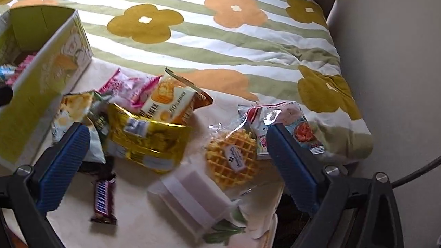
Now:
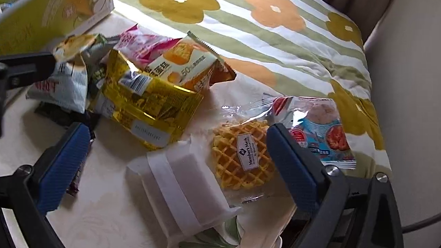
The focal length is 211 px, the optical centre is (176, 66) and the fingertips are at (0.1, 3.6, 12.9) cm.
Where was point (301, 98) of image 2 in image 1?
[269, 106]
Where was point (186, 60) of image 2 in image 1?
[171, 99]
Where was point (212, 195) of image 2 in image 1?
[217, 196]
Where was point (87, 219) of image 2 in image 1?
[130, 239]
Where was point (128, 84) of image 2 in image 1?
[132, 131]
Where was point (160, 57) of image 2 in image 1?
[149, 99]
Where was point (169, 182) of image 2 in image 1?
[183, 195]
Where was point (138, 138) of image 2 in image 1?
[150, 168]
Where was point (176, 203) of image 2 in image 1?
[193, 208]
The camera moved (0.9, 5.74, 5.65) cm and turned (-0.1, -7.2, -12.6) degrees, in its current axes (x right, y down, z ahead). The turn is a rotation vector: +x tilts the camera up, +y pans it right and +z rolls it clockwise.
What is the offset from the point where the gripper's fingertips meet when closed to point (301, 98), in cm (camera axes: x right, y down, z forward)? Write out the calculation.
In image 1: (269, 106)
Lens distortion: too large to triangulate
Depth by eye ~ 22.5 cm
Right of the camera ~ 15.5 cm
Down from the camera ~ 4.0 cm
Offset = (right, down, depth) - fingertips = (15.5, 4.0, 22.5) - (0.1, 3.6, 12.9) = (15.4, 0.4, 9.6) cm
Between the fingers? no
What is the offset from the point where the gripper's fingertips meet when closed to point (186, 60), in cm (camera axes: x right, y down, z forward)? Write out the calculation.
In image 1: (171, 99)
Lens distortion: small
With the camera's turn undone = (171, 99) rotated by (0.1, 7.2, 12.6) degrees = (190, 100)
Parallax in y = 100 - 60 = 40 px
Pixels from centre = 100 - 66 = 34 px
Depth = (focal length * move down - pixels from centre * move ahead) / parallax = (211 * 5.74 - 34 * 5.65) / 40 = (1211.14 - 192.1) / 40 = 1019.04 / 40 = 25.5 cm
Right of the camera = (x - centre x) * depth / focal length = (186 - 176) * 25.5 / 211 = 1.2 cm
Down from the camera = (y - centre y) * depth / focal length = (60 - 66) * 25.5 / 211 = -0.7 cm
Offset = (right, down, depth) - fingertips = (1.2, -0.7, 25.5) - (0.1, 3.6, 12.9) = (1.1, -4.3, 12.6) cm
Between the fingers? no
